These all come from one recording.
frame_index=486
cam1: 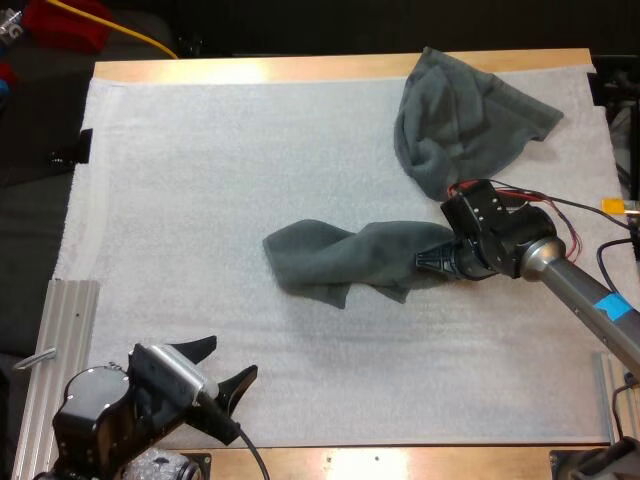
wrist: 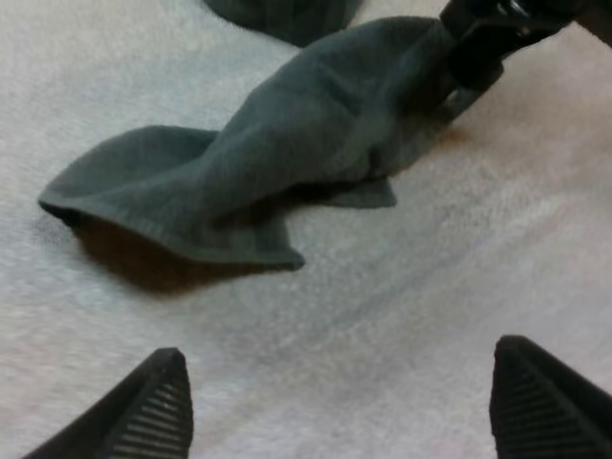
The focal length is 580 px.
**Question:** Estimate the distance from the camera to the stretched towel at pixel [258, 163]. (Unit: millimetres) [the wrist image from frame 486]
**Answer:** Approx. 358 mm.

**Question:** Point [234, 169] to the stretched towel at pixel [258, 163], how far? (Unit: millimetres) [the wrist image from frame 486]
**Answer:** Approx. 15 mm.

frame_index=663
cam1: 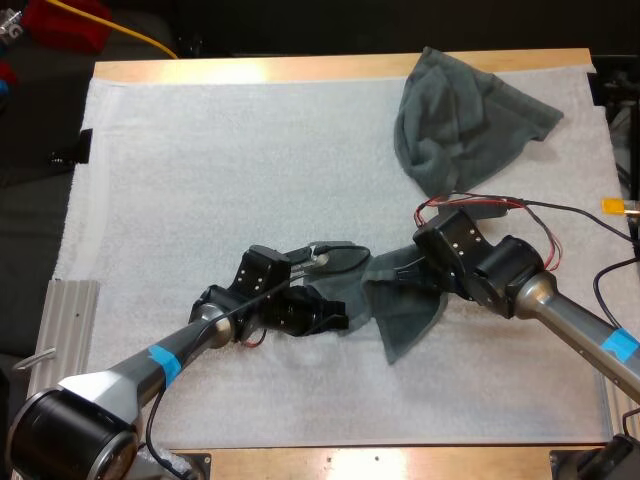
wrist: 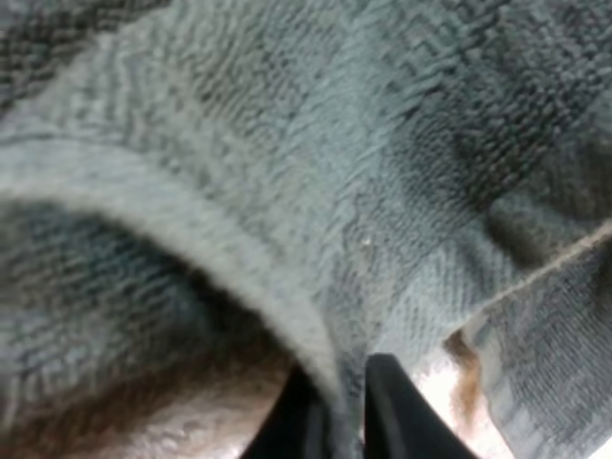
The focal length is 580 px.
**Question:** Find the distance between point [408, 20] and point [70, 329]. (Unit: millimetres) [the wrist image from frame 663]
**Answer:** Approx. 74 mm.

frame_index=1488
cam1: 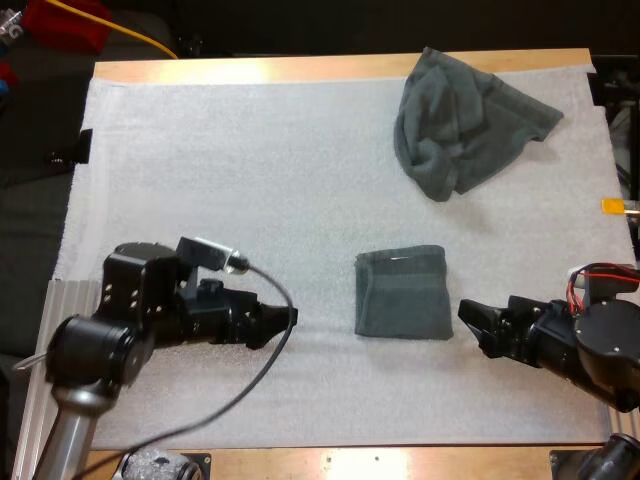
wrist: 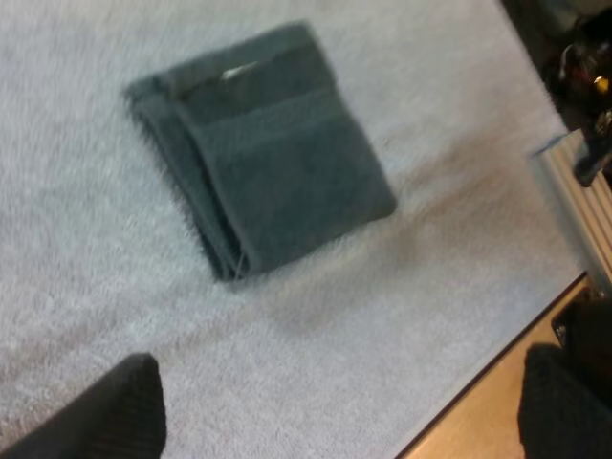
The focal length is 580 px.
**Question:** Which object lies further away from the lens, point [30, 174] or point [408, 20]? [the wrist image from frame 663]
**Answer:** Point [408, 20].

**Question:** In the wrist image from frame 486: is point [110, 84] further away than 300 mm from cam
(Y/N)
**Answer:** Y.

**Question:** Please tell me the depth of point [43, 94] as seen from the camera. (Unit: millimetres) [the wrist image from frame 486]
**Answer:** Approx. 446 mm.

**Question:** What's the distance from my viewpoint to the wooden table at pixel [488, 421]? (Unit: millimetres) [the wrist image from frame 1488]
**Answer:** Approx. 453 mm.

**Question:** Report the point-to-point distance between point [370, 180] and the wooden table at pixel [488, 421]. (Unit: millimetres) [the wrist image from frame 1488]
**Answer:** Approx. 208 mm.

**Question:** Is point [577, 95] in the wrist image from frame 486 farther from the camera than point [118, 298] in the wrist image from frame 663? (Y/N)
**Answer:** Y.

